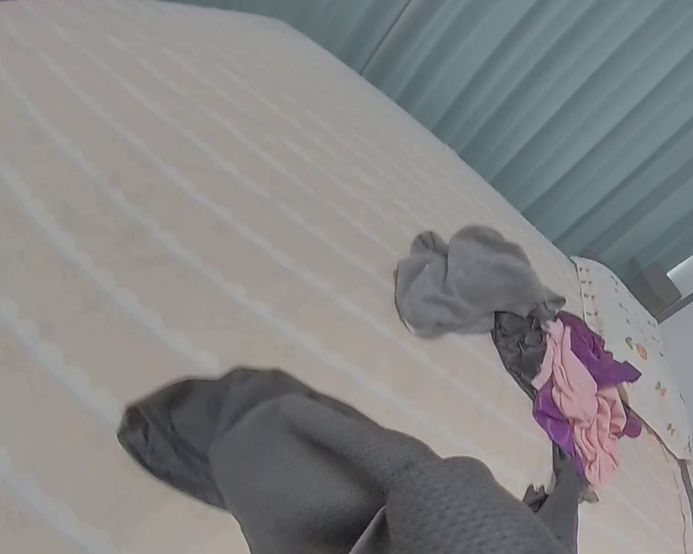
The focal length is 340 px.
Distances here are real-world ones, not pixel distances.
Operator: How much is the distance from the spot at pixel (463, 57) to the spot at pixel (211, 46)?
Robot: about 104.6 centimeters
Operator: How far into the scene is the spot at pixel (641, 183), counting from the camera?
Robot: about 112.2 centimeters
Operator: Depth to the spot at pixel (590, 233), please.
Robot: about 133.7 centimeters
Operator: Report the depth value at the spot at pixel (365, 186).
Robot: about 60.8 centimeters
Operator: Camera-to-spot at pixel (463, 57) range?
Robot: about 129.2 centimeters
